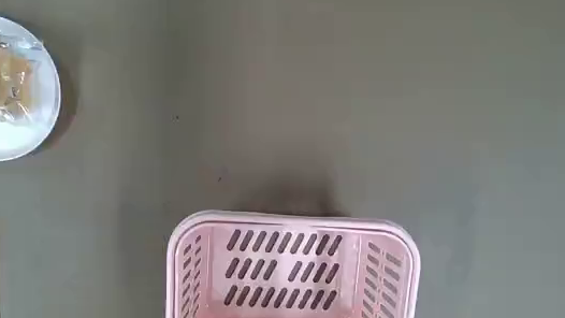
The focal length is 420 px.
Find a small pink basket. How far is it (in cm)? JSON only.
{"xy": [280, 303], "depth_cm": 61.6}
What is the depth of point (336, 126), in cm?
57.7
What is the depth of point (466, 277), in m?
0.615
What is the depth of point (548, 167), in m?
0.593
